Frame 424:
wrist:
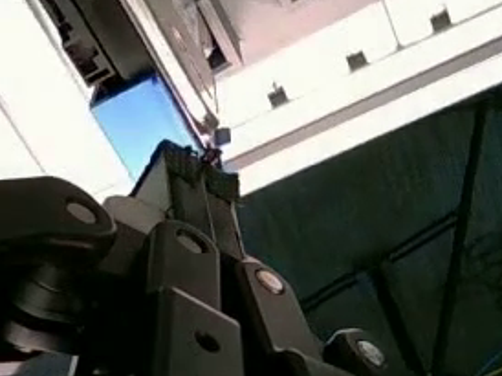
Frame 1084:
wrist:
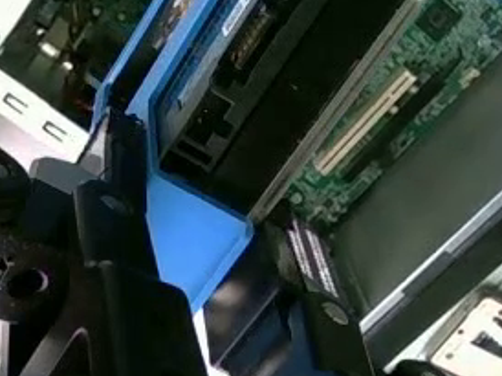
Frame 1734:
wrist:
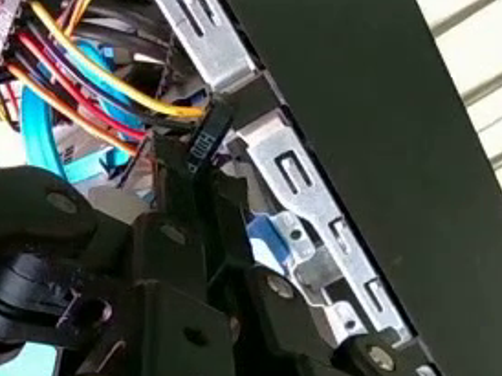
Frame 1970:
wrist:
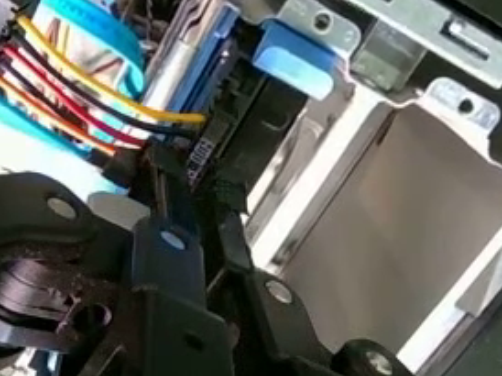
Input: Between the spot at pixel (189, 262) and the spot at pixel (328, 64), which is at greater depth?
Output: spot at pixel (328, 64)
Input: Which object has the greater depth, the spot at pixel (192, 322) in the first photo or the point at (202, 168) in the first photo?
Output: point at (202, 168) in the first photo
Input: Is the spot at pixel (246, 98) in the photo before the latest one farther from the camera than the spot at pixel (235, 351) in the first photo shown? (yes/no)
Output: yes
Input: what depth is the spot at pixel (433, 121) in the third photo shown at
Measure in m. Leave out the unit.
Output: 0.183
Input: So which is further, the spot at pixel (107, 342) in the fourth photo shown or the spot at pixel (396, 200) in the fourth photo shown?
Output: spot at pixel (396, 200) in the fourth photo shown
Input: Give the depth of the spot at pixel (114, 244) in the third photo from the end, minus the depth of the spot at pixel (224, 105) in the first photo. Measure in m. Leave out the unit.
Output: -0.252
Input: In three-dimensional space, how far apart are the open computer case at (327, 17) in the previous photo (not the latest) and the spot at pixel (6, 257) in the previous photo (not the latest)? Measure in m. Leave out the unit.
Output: 0.099
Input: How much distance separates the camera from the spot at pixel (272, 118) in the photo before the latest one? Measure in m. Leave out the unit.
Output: 0.182
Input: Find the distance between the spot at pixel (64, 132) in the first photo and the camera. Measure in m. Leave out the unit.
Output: 0.354
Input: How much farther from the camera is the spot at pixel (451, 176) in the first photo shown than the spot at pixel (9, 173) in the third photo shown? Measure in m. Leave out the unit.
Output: 1.151
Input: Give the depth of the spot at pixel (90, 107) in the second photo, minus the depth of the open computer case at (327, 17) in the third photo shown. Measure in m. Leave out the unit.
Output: 0.178
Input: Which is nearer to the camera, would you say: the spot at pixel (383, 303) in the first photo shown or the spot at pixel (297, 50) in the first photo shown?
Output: spot at pixel (297, 50) in the first photo shown
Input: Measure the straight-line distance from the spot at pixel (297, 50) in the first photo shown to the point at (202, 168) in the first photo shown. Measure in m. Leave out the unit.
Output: 0.198
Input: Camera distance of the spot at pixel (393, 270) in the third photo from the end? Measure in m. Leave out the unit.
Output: 0.407
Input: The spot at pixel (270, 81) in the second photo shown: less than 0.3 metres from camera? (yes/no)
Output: yes
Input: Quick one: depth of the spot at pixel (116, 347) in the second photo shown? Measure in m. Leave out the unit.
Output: 0.080
